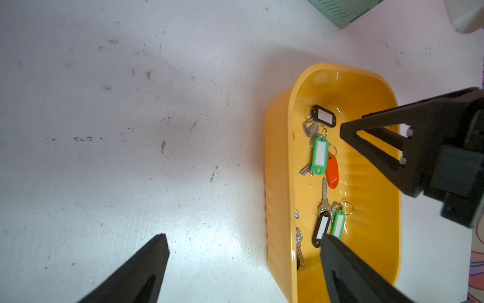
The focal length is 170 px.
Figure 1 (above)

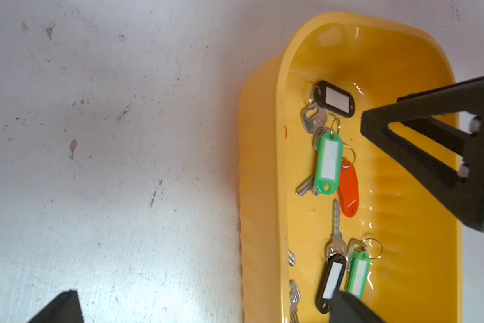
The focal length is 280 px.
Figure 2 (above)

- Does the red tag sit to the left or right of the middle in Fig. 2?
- right
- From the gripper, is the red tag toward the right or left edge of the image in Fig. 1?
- right
